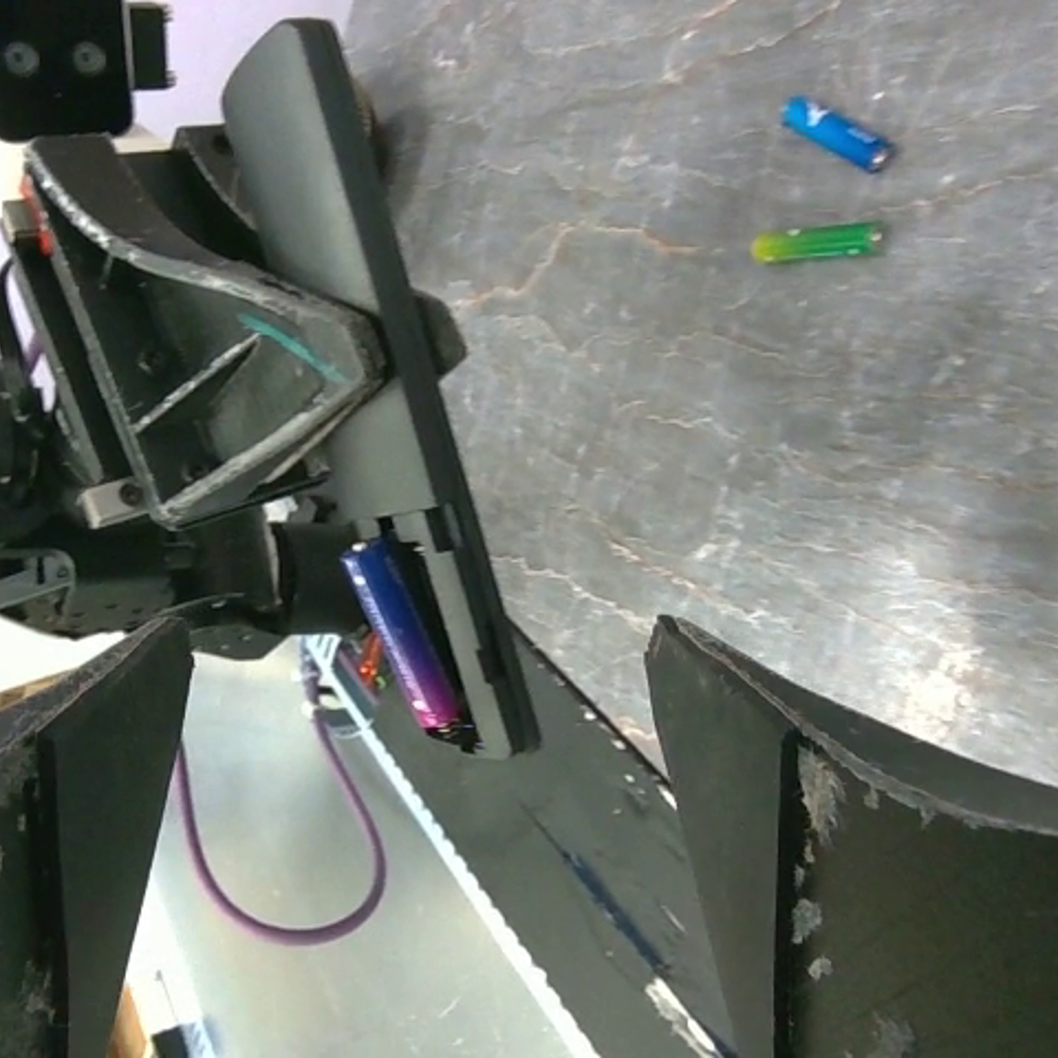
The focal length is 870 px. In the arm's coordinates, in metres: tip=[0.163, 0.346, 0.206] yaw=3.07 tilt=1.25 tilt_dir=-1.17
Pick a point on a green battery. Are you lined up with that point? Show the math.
Green battery: at (840, 241)
Where the gripper would land if lowered straight down: (922, 631)
Error right in the image ~ -0.010 m
Error up in the image ~ 0.128 m
Image right, in the arm's axes = (cos(yaw), sin(yaw)) = (cos(3.07), sin(3.07)) = (-0.997, 0.072)
Image up, in the arm's axes = (-sin(yaw), cos(yaw)) = (-0.072, -0.997)
Move = error right * image right + error up * image up = -0.010 * (-0.997, 0.072) + 0.128 * (-0.072, -0.997) = (0.001, -0.128) m
New position = tip + move = (0.163, 0.346) + (0.001, -0.128) = (0.164, 0.218) m
Length of the move = sqrt(0.001**2 + (-0.128)**2) = 0.128 m
Lined up (within 0.02 m)? 0.128 >= 0.02, so no
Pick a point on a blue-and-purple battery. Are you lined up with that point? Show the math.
Blue-and-purple battery: at (371, 563)
Where the gripper would land if lowered straight down: (922, 631)
Error right in the image ~ -0.030 m
Error up in the image ~ 0.016 m
Image right, in the arm's axes = (cos(yaw), sin(yaw)) = (cos(3.07), sin(3.07)) = (-0.997, 0.072)
Image up, in the arm's axes = (-sin(yaw), cos(yaw)) = (-0.072, -0.997)
Move = error right * image right + error up * image up = -0.030 * (-0.997, 0.072) + 0.016 * (-0.072, -0.997) = (0.029, -0.018) m
New position = tip + move = (0.163, 0.346) + (0.029, -0.018) = (0.192, 0.328) m
Length of the move = sqrt(0.029**2 + (-0.018)**2) = 0.034 m
Lined up (within 0.02 m)? 0.034 >= 0.02, so no
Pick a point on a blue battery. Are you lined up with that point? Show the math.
Blue battery: at (816, 122)
Where the gripper would land if lowered straight down: (922, 631)
Error right in the image ~ -0.013 m
Error up in the image ~ 0.171 m
Image right, in the arm's axes = (cos(yaw), sin(yaw)) = (cos(3.07), sin(3.07)) = (-0.997, 0.072)
Image up, in the arm's axes = (-sin(yaw), cos(yaw)) = (-0.072, -0.997)
Move = error right * image right + error up * image up = -0.013 * (-0.997, 0.072) + 0.171 * (-0.072, -0.997) = (0.001, -0.171) m
New position = tip + move = (0.163, 0.346) + (0.001, -0.171) = (0.164, 0.175) m
Length of the move = sqrt(0.001**2 + (-0.171)**2) = 0.171 m
Lined up (within 0.02 m)? 0.171 >= 0.02, so no
